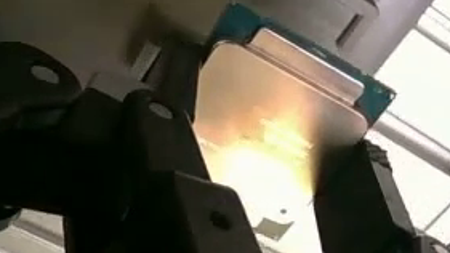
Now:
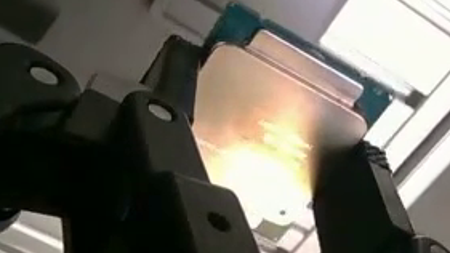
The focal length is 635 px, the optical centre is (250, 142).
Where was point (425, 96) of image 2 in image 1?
out of view
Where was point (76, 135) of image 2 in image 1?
on the gripper
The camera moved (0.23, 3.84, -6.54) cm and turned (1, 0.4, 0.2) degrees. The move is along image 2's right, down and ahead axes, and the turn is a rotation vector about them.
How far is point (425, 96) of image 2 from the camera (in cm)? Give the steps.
In image 1: out of view, so can't triangulate
Depth ≈ 32.0 cm
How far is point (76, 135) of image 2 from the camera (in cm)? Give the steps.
In image 1: it moves with the camera, so can't triangulate
Depth ≈ 10.3 cm
